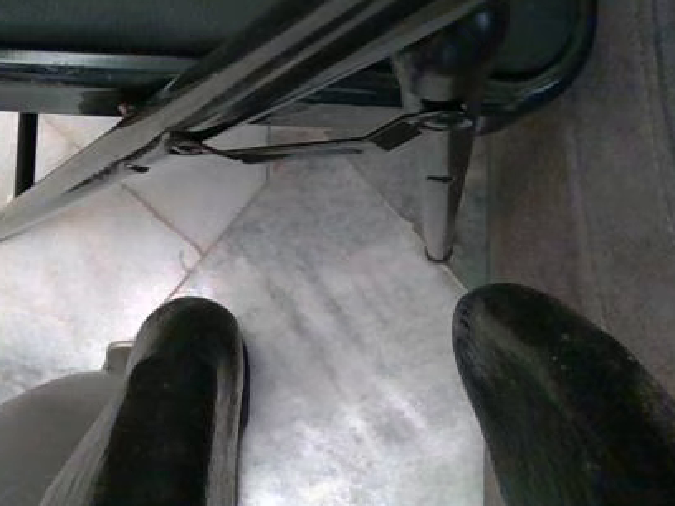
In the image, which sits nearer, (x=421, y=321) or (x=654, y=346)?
(x=654, y=346)

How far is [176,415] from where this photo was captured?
65 millimetres

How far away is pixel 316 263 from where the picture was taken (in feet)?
2.07

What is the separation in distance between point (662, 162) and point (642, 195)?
15 millimetres

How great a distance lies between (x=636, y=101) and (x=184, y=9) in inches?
7.24

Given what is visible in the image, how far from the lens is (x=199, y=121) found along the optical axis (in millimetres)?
197

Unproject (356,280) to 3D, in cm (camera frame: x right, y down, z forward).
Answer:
(1.7, 2.6, 63.1)

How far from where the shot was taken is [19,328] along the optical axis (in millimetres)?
591

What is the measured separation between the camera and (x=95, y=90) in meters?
0.23

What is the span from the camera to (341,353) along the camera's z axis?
62.6cm

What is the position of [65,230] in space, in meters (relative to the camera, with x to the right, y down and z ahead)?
(-0.255, -0.021, 0.602)

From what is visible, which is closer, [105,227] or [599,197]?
[599,197]

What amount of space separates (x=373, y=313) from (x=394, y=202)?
0.11 meters

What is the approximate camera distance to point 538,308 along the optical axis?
0.09 m

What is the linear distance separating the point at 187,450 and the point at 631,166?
0.27 m

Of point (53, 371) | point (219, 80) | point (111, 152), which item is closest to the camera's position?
point (219, 80)

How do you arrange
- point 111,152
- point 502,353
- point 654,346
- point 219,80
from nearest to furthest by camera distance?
point 502,353
point 219,80
point 111,152
point 654,346

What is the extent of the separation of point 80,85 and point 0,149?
439 mm

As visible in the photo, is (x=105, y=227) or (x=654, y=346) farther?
(x=105, y=227)

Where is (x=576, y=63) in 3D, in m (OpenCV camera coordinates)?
(0.090, -0.072, 0.267)

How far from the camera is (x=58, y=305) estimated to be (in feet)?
1.96

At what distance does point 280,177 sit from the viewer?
0.63 metres

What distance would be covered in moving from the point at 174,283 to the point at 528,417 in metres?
0.56
